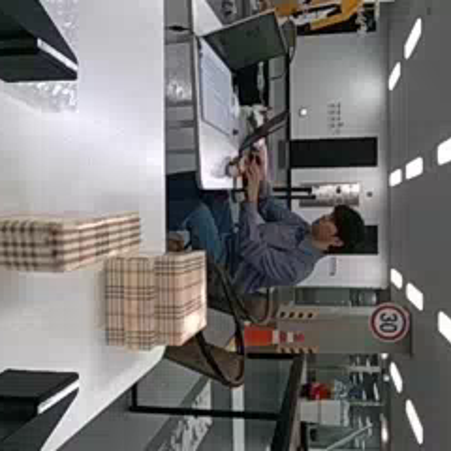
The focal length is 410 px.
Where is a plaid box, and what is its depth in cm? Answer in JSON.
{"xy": [21, 243], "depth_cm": 24.3}
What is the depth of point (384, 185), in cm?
1043.8
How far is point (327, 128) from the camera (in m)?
10.616
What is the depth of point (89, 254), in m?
0.265
